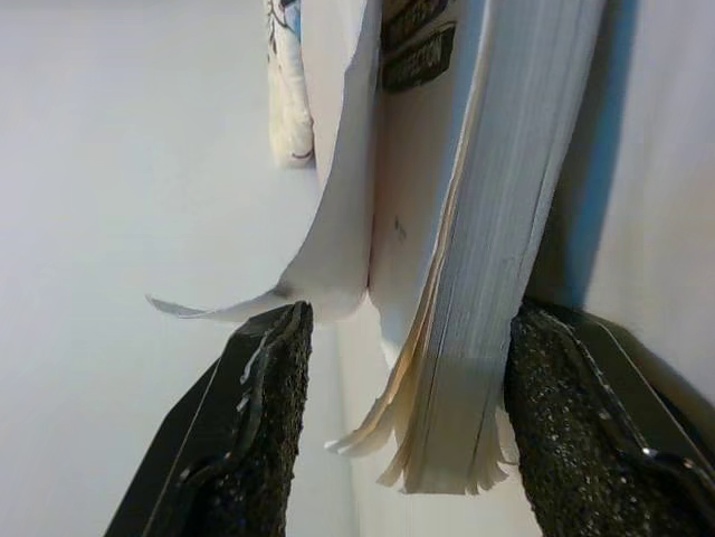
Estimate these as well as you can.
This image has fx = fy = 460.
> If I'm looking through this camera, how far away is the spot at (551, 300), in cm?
About 9 centimetres.
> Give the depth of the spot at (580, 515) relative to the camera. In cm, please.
About 6 centimetres.
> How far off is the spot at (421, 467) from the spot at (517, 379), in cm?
About 4 centimetres.
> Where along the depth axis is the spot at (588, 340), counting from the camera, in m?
About 0.07 metres.
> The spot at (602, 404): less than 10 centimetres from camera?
Yes.
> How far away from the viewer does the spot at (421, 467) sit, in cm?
About 11 centimetres.
